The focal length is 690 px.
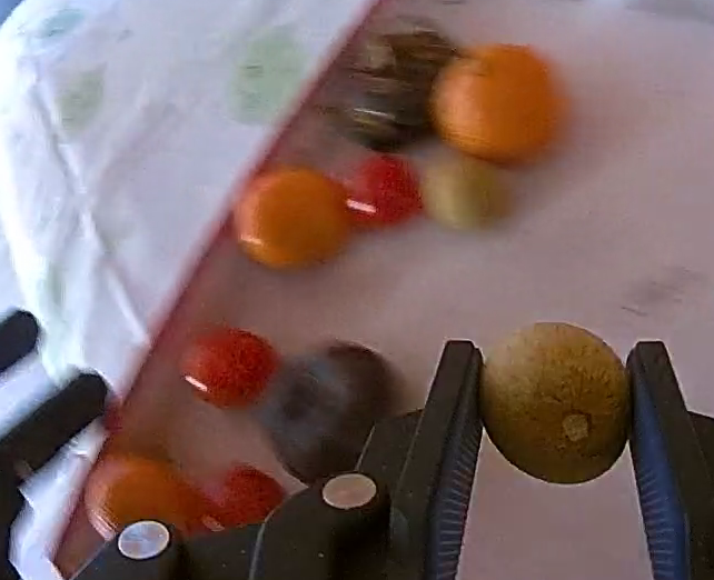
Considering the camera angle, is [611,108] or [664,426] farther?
[611,108]

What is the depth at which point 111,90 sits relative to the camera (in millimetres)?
387

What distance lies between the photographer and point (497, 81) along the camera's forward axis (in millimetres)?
196

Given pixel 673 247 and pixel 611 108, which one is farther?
pixel 611 108

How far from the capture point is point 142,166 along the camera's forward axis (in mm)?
333

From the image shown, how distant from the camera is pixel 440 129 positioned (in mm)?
232

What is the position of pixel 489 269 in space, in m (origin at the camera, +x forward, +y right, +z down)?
(0.210, 0.041, -0.006)

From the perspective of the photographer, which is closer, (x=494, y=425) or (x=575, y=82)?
(x=494, y=425)

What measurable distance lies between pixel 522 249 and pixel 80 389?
141 mm

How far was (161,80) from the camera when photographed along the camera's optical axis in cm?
36.1

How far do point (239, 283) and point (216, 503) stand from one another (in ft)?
0.273

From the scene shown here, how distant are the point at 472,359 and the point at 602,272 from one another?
0.095 meters

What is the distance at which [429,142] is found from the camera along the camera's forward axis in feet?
0.783

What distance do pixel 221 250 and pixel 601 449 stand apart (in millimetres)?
168

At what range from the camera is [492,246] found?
213mm

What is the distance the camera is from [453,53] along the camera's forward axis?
232 millimetres

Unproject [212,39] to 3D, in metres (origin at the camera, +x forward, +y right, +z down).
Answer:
(0.353, -0.084, -0.131)

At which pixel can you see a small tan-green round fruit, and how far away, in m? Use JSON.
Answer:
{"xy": [557, 401], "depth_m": 0.104}
